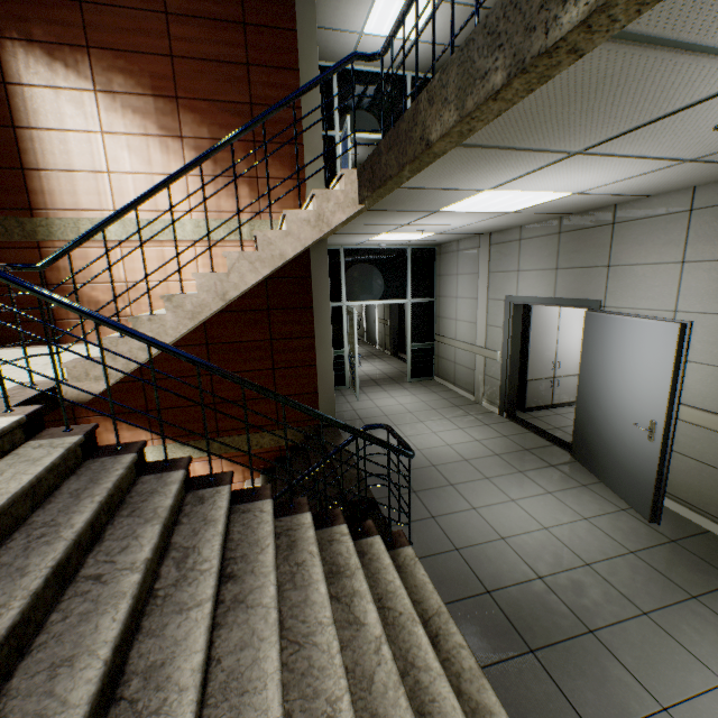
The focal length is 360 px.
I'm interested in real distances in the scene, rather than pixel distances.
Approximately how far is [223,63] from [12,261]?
4.03 meters

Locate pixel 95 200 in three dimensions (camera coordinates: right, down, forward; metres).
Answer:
(-3.69, -2.22, 5.03)

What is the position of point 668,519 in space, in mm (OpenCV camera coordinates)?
(3195, 1664, 3711)

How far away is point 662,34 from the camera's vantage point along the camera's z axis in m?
1.21

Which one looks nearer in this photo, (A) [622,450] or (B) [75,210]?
(A) [622,450]

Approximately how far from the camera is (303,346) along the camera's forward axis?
6180mm

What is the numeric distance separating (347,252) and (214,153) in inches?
201

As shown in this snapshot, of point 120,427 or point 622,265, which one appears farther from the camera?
point 120,427

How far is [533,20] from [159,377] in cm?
602

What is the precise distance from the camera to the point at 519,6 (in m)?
1.22

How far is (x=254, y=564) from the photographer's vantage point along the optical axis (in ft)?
7.04

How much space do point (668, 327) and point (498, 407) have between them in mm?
3557

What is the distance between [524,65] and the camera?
4.00ft

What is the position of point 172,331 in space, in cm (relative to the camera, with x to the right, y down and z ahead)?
(-164, -24, 314)

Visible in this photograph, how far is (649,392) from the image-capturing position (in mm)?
3586

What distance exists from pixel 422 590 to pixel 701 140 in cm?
356

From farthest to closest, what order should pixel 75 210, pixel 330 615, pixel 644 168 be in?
pixel 75 210, pixel 644 168, pixel 330 615

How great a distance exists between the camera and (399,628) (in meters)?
2.28

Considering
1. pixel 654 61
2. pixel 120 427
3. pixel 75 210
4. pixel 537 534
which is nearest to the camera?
pixel 654 61

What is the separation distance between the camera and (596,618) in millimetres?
2676

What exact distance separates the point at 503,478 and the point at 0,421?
481cm

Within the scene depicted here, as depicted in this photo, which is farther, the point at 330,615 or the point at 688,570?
the point at 688,570

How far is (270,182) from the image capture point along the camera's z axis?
18.2 feet
